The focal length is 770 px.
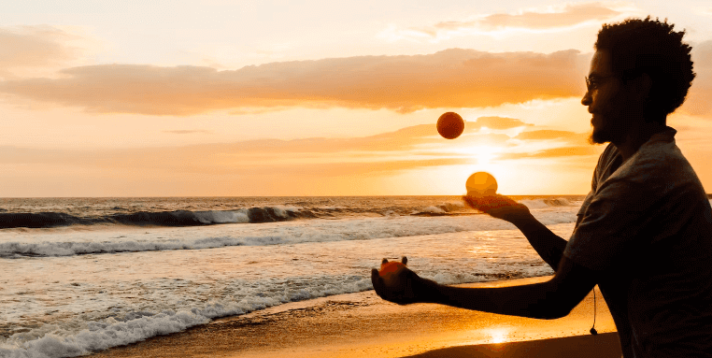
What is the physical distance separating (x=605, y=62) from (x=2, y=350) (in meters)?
8.56

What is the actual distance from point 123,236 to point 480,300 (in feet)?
103

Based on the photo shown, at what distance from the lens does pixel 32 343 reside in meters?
9.33

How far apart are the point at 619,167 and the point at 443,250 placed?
71.0 feet

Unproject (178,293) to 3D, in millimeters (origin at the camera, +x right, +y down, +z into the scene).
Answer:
(-3091, 2038, 13904)

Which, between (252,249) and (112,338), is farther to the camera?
(252,249)

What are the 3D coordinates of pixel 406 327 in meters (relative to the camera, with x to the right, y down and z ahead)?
(0.71, 2.06, 10.61)

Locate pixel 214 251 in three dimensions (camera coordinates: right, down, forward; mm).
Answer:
(-4257, 2238, 23937)

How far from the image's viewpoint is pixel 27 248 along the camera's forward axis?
79.6ft

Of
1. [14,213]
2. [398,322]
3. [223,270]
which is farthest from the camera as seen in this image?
[14,213]

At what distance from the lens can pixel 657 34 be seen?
2005 millimetres

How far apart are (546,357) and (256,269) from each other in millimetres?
11275

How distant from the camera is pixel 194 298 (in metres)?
13.3

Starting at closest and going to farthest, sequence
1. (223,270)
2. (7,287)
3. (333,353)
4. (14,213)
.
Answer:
(333,353)
(7,287)
(223,270)
(14,213)

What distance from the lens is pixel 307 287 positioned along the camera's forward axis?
15040 mm

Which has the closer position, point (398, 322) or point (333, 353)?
point (333, 353)

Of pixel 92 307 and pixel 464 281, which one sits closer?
pixel 92 307

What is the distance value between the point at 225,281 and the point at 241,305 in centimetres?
297

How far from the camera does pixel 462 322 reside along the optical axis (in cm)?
1090

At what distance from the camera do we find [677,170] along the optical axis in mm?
1845

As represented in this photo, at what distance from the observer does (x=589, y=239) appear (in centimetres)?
182

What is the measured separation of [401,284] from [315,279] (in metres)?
14.4

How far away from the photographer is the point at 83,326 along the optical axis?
1057cm
